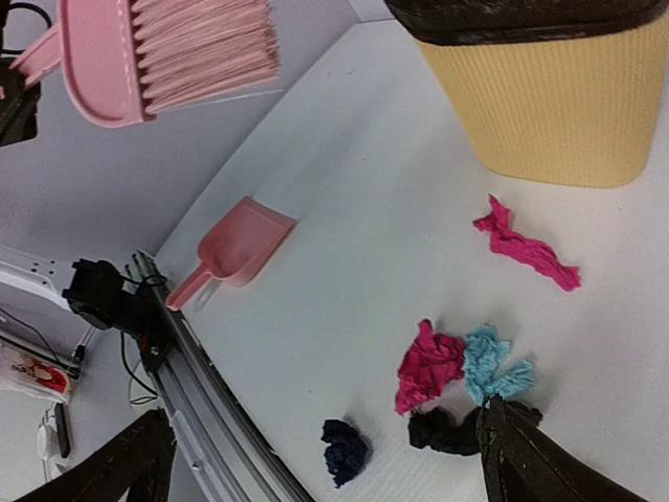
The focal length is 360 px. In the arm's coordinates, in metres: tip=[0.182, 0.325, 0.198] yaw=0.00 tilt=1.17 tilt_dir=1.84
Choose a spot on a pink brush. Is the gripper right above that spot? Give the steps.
Pink brush: at (140, 58)
Going straight down, the gripper lands at: (462, 450)
Error right in the picture ~ -0.030 m
Error up in the picture ~ 0.119 m
Picture right, in the arm's axes = (cos(yaw), sin(yaw)) = (cos(0.00), sin(0.00)) = (1.000, 0.000)
Picture up, in the arm's axes = (-sin(yaw), cos(yaw)) = (0.000, 1.000)
Move = error right * picture right + error up * picture up = -0.030 * (1.000, 0.000) + 0.119 * (0.000, 1.000) = (-0.030, 0.119) m
New position = tip + move = (0.182, 0.325) + (-0.030, 0.119) = (0.152, 0.444) m
Distance to move = sqrt((-0.030)**2 + 0.119**2) = 0.123 m
Lined up (within 0.02 m)? 0.123 >= 0.02, so no
